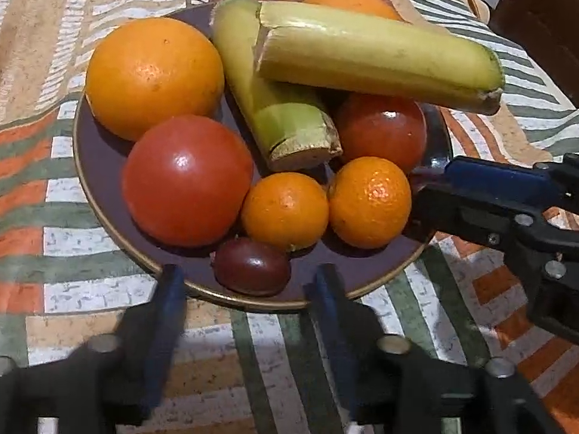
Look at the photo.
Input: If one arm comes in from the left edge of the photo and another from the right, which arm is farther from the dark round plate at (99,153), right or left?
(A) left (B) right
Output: (B)
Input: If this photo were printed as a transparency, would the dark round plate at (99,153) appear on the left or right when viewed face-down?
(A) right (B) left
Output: (A)
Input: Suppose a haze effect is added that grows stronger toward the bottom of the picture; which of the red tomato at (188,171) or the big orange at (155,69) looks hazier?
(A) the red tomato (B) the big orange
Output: (A)
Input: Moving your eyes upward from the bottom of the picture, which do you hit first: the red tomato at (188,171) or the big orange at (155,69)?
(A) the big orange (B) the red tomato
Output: (B)
